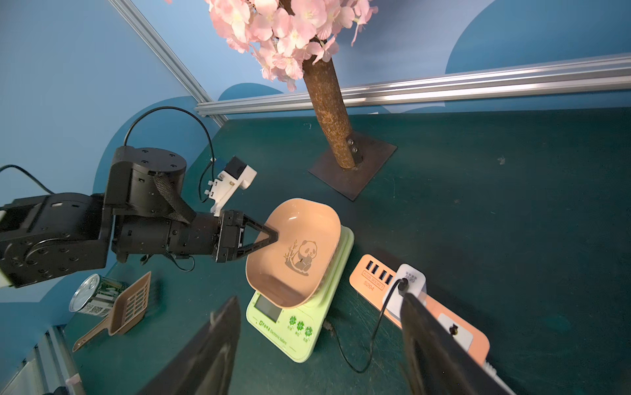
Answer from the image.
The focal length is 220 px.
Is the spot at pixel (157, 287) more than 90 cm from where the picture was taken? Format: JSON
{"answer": false}
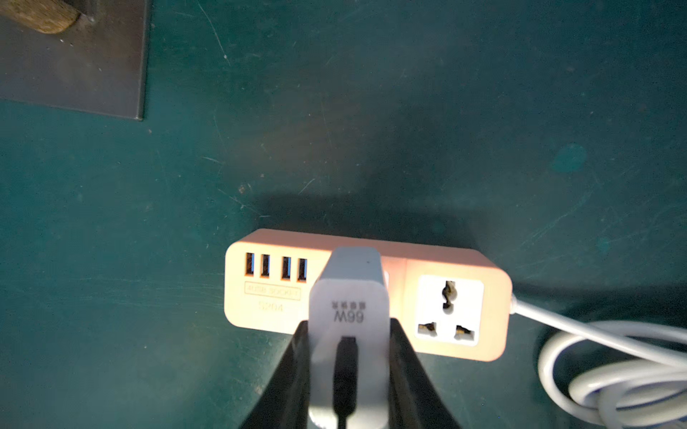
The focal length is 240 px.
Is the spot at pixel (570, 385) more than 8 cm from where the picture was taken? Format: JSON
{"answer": true}
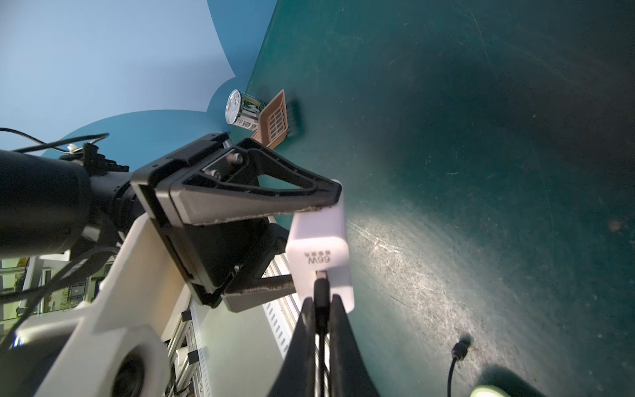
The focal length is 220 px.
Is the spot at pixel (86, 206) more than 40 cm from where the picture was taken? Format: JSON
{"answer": false}
